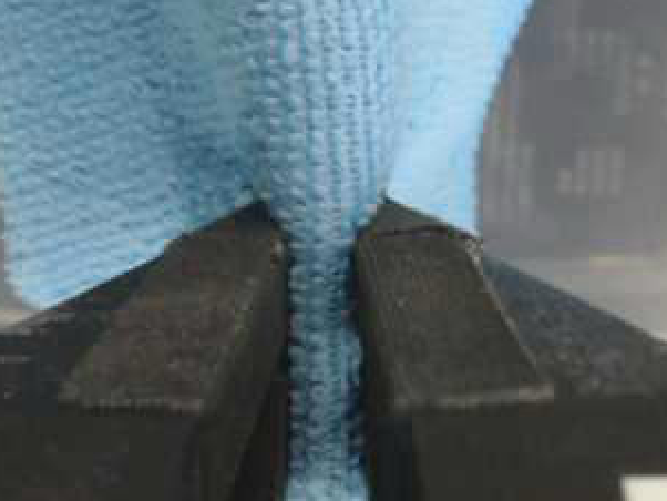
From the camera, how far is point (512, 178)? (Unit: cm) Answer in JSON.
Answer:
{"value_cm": 26.6}
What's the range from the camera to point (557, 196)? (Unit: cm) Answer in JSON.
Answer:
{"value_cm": 26.7}
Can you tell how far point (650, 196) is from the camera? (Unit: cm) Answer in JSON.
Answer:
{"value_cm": 26.6}
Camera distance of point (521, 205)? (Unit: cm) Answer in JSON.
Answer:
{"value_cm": 26.7}
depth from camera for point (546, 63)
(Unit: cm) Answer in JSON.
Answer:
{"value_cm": 26.0}
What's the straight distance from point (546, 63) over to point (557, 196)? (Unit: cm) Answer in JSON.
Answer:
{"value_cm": 2.5}
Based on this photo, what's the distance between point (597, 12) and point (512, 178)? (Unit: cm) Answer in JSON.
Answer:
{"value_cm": 3.5}
